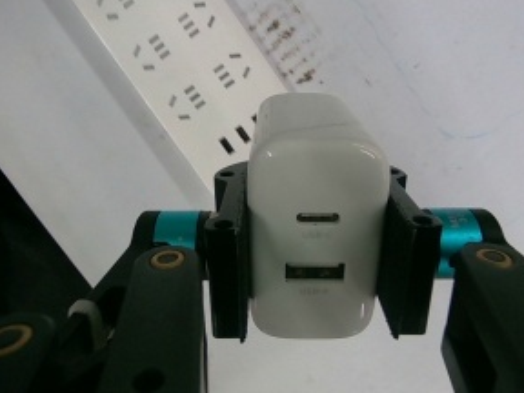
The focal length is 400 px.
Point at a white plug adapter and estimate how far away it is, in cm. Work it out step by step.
Location: (317, 168)
Opposite edges: (251, 215), (382, 215)
Apparent size = 382 - 251 = 131 px
Physical size ≈ 2.8 cm
Depth = focal length * physical size / apparent size = 400 * 2.8 / 131 = 8.5 cm
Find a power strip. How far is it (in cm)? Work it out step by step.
Location: (148, 0)
Opposite edges: (126, 73), (225, 2)
Apparent size = sqrt((225 - 126)^2 + (73 - 2)^2) = 122 px
Physical size ≈ 8.4 cm
Depth = focal length * physical size / apparent size = 400 * 8.4 / 122 = 27.5 cm
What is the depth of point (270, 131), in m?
0.087
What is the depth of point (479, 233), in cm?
8.1
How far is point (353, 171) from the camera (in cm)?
8.1
